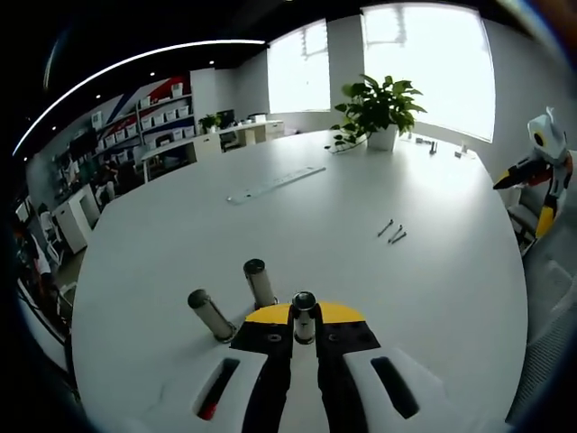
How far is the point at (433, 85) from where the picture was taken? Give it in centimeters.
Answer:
I'd say 141.8cm.
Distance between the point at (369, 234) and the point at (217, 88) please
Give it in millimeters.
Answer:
Roughly 5913mm in a straight line.
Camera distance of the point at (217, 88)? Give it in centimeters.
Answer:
Estimated at 410.0cm.
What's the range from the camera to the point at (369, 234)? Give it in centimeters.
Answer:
It's roughly 28.3cm from the lens.
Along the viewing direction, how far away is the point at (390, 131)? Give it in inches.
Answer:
The point at (390, 131) sits about 27.4in away.
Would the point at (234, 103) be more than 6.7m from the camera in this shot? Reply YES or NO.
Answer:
NO.
